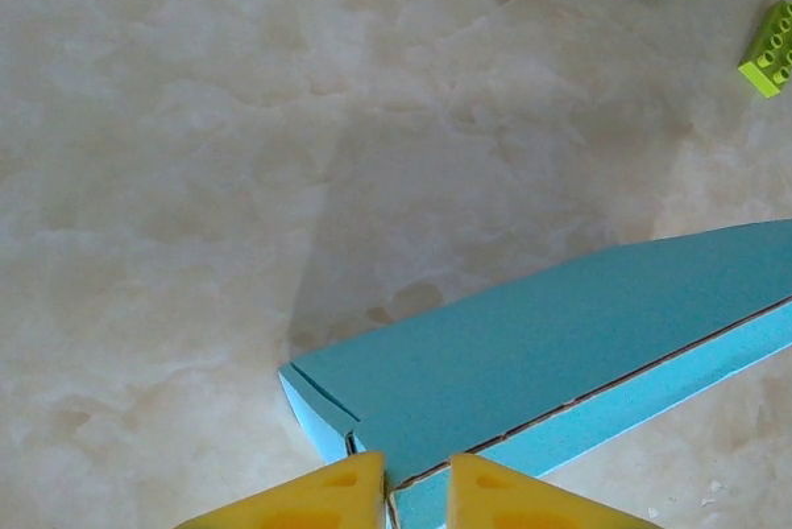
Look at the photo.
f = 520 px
how far left-right is the small green toy brick relative to the hand
Report lengths in millimeters. Tell me briefly. Answer: Maybe 232mm to the right.
How much reach is still needed along the approach axis to get level with the small green toy brick, in millimeters? Tell me briefly. Answer: The small green toy brick: 304mm.
Self-check: in my camera frame, up or down to aim at the small green toy brick? Tell me briefly. Answer: It's up.
